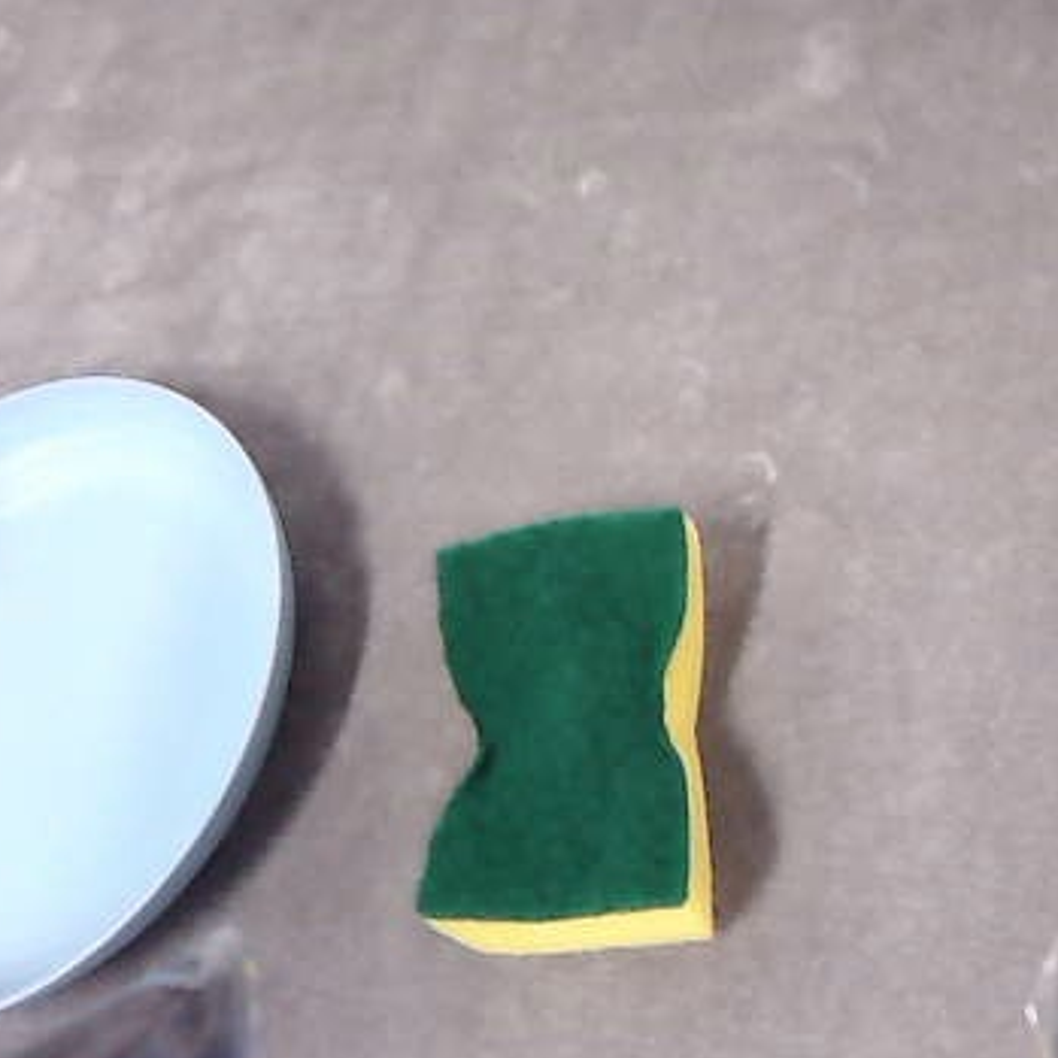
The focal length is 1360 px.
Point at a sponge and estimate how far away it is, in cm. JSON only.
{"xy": [574, 838], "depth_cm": 30.5}
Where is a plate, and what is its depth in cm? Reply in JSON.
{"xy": [19, 680], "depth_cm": 42.8}
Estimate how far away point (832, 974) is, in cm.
31.0
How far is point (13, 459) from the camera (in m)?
0.447
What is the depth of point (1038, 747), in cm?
31.0
